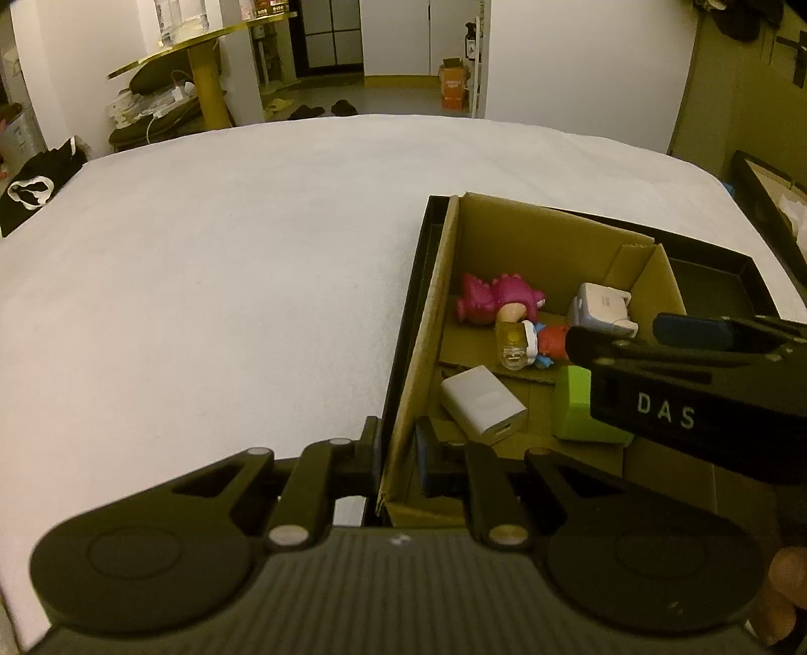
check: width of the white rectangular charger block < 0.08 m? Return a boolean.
true

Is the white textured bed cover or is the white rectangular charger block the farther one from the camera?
The white textured bed cover is further.

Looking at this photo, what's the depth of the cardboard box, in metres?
Roughly 0.233 m from the viewpoint.

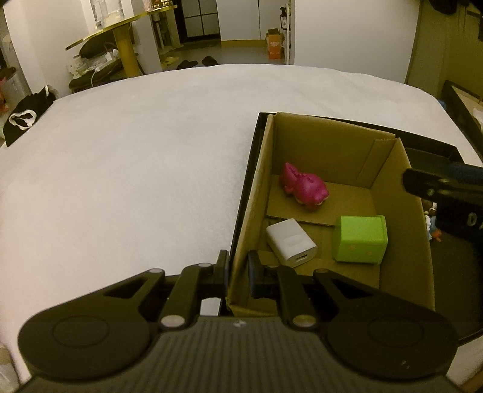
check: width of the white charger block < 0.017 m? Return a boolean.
false

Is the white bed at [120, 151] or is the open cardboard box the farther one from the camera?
The white bed is further.

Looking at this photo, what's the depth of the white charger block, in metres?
Roughly 0.207 m from the viewpoint.

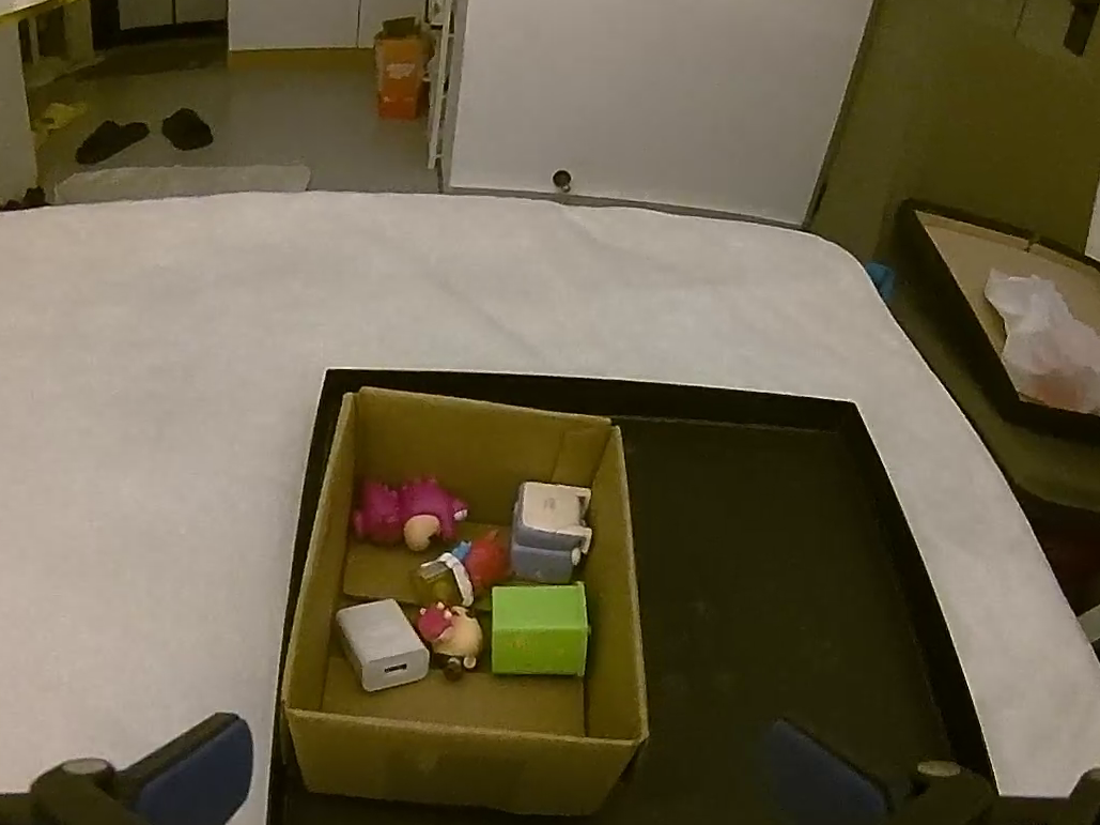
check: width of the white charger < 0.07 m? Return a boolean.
true

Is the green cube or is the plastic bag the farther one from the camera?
The plastic bag is further.

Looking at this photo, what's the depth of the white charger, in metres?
Roughly 0.393 m from the viewpoint.

